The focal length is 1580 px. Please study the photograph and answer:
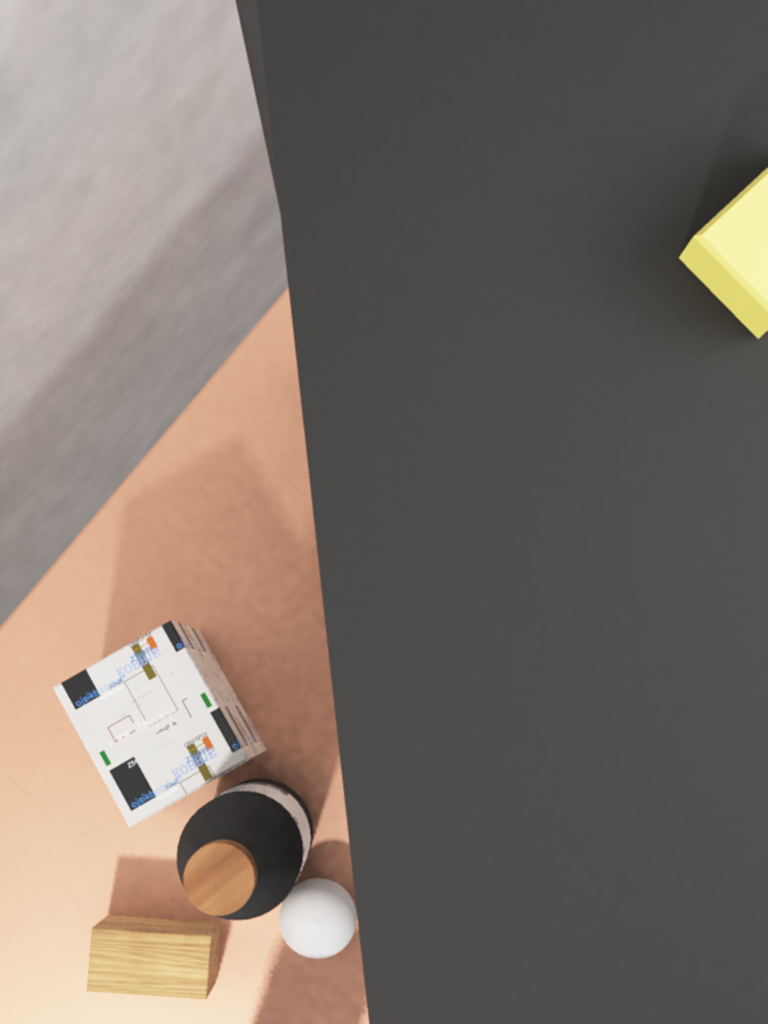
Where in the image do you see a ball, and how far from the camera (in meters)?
[317, 918], 0.848 meters

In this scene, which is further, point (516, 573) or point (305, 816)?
point (305, 816)

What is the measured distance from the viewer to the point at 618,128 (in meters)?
0.362

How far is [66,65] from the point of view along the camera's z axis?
94.5cm

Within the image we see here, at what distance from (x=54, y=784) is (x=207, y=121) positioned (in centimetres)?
56.2

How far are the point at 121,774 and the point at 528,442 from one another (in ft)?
1.558

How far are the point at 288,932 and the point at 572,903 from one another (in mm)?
540

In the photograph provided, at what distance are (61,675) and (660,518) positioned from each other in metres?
0.613

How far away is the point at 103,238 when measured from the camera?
1204 millimetres

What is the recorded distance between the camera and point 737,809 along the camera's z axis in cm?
34.4

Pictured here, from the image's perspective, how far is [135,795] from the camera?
775mm

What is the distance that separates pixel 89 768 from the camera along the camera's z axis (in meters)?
0.899

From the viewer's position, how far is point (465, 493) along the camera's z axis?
0.352 metres

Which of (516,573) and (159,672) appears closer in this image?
(516,573)

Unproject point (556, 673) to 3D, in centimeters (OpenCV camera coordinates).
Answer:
(3.8, 3.6, 34.8)

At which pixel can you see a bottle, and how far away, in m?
(245,849), 0.680 m

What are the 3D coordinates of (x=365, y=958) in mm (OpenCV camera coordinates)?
(-4, 96, 341)

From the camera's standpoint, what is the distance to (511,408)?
0.354m

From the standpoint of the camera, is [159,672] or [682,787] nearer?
[682,787]
